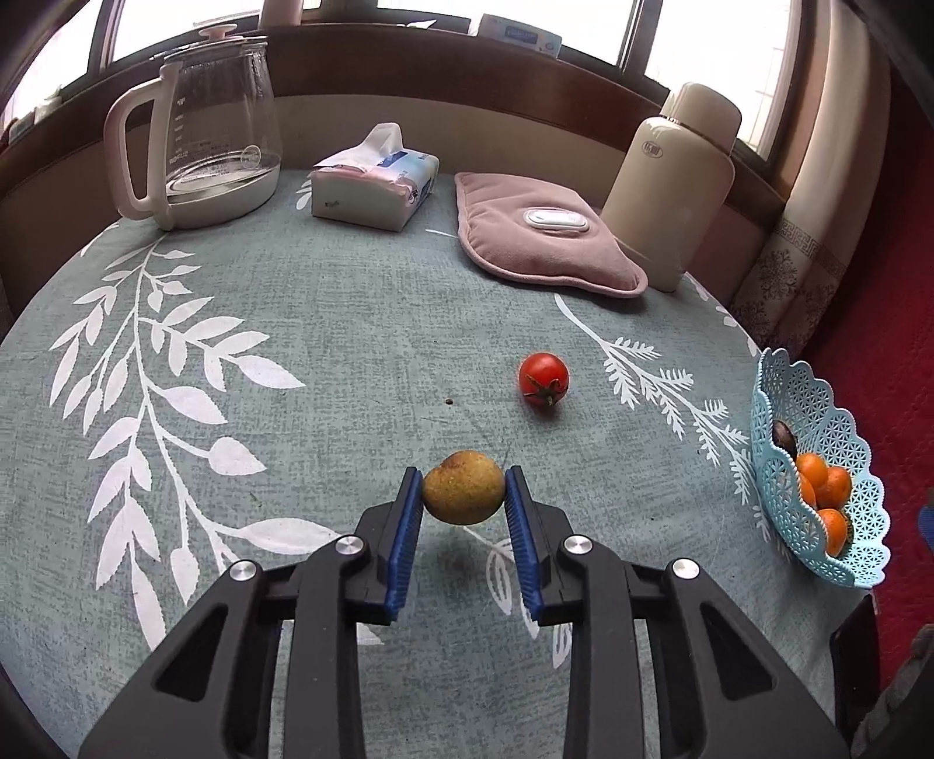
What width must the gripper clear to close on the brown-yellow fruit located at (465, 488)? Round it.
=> 3 cm
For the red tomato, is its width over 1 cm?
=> yep
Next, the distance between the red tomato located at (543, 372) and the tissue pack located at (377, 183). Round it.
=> 22 cm
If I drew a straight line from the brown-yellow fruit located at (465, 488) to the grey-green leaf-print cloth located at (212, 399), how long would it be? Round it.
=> 13 cm
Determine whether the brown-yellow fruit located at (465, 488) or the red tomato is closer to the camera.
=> the brown-yellow fruit
